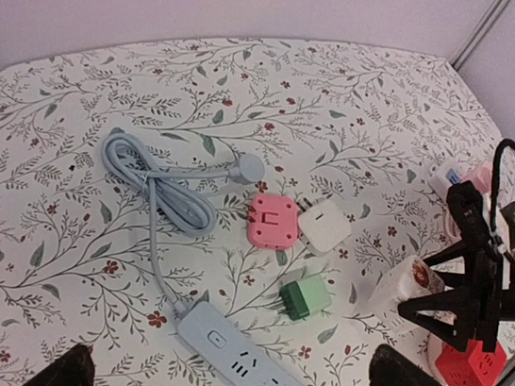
Prompt: If a vertical line swept across the image from left to right, which would it hit last: the glossy red square socket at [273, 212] or the red adapter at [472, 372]?
Response: the red adapter

Prompt: Would a robot be mistaken if it reported that the red adapter appears right of the glossy red square socket in the camera image?
Response: no

